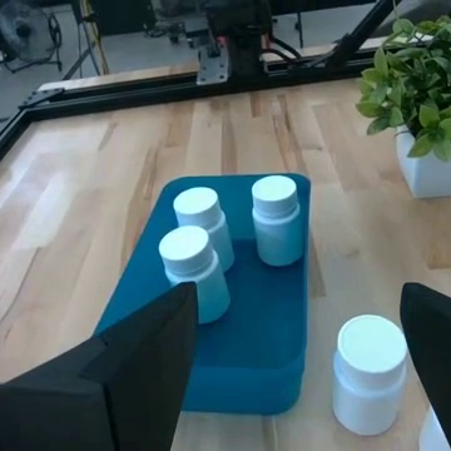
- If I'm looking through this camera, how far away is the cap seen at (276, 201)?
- 12.4 inches from the camera.
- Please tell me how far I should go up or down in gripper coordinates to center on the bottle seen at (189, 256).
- It's 2.1 inches down.
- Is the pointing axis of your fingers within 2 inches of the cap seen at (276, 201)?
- Yes.
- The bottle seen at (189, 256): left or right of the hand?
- Left.
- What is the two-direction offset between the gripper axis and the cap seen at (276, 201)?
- Move 0.1 inches left and 1.2 inches down.
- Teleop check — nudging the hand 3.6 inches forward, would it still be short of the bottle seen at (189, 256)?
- Yes.
